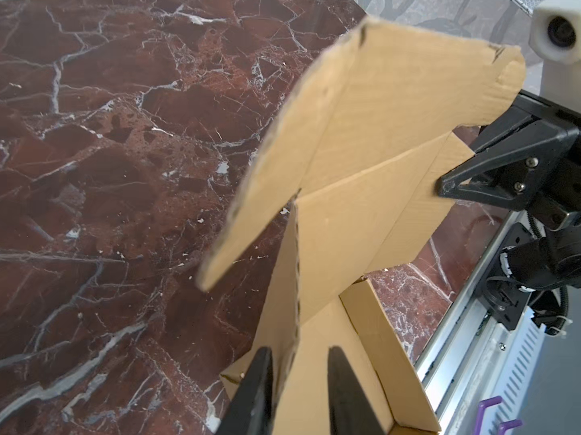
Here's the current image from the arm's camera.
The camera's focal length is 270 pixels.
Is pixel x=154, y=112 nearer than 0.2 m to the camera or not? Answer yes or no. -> no
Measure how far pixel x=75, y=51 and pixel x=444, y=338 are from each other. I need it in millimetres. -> 625 mm
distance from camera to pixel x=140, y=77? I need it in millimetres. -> 393 mm
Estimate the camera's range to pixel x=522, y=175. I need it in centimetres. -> 19.3 cm
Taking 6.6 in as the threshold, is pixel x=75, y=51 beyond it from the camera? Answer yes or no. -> yes
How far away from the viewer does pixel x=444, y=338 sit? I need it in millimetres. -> 361 mm
